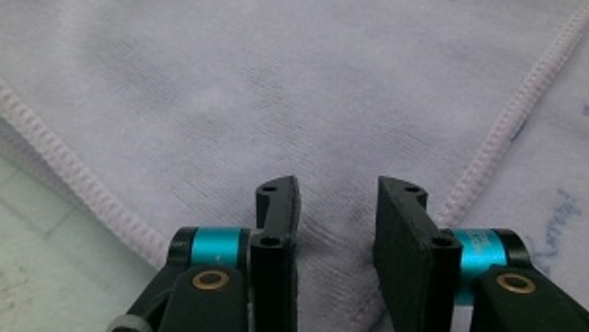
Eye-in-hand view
[request] I need the actual distance from the spot at pixel (372, 291) to the spot at pixel (347, 299), not the on-screen one.
[reply] 0.6 centimeters.
[request] I need the actual distance from the spot at pixel (388, 258) to the spot at pixel (81, 141), not the on-screen one.
[A] 14.0 centimeters [B] 4.8 centimeters [C] 8.2 centimeters
[reply] C
[request] I need the actual distance from the spot at pixel (89, 223) to the spot at pixel (77, 209), not the on-screen one.
[reply] 0.6 centimeters.
[request] Depth of the spot at pixel (347, 299) from the viewer?
[A] 6.5 centimeters [B] 9.1 centimeters [C] 4.6 centimeters
[reply] B
[request] Estimate depth: the spot at pixel (388, 258).
[A] 14.7 centimeters [B] 8.7 centimeters [C] 5.1 centimeters
[reply] B
[request] what is distance of the spot at pixel (89, 223) to the camera
[A] 11.8 centimeters [B] 6.9 centimeters
[reply] A
[request] Depth estimate for the spot at pixel (59, 77), please.
[A] 3.9 centimeters [B] 12.3 centimeters [C] 6.9 centimeters
[reply] B
